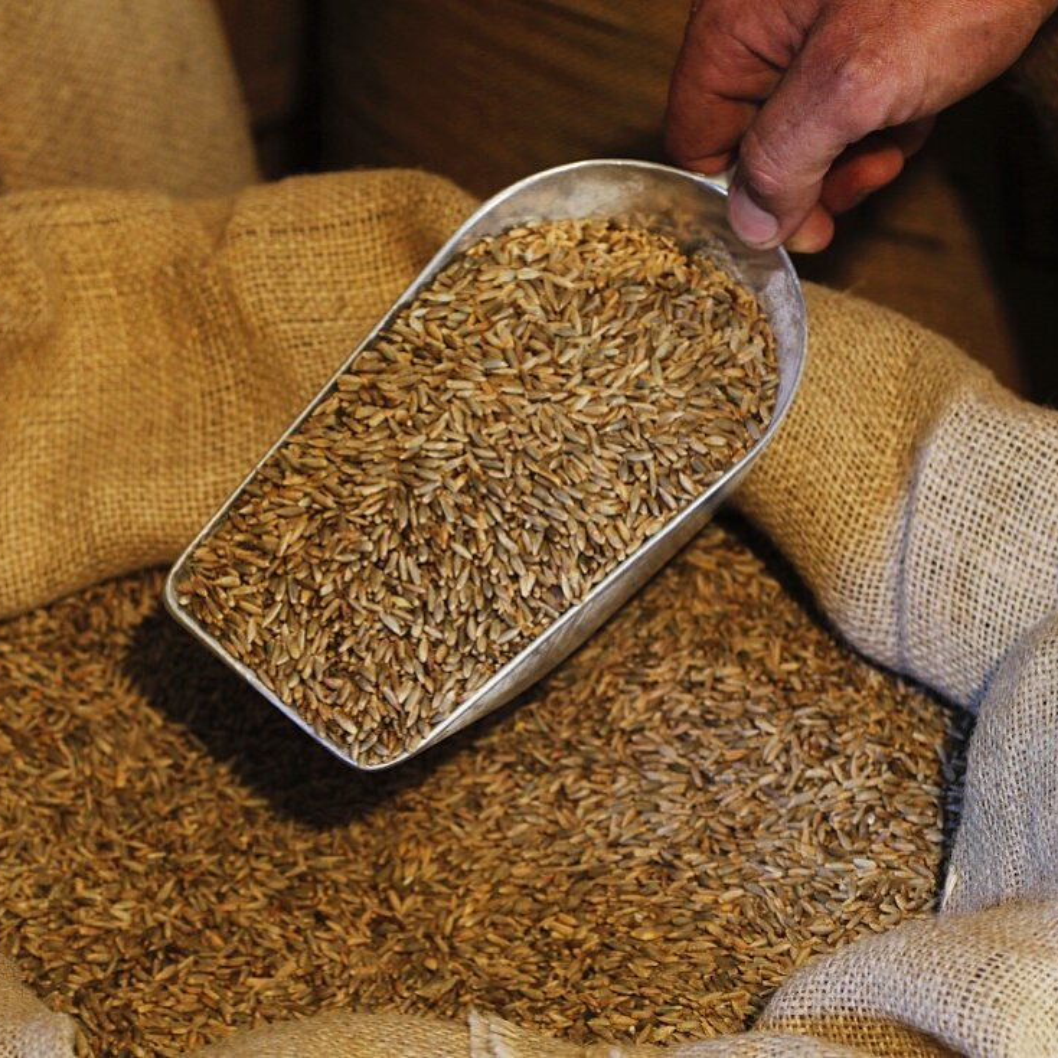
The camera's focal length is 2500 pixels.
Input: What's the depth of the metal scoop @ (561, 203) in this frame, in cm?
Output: Estimated at 77.1cm.
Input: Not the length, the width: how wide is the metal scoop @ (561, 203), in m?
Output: Looks like 0.117m.
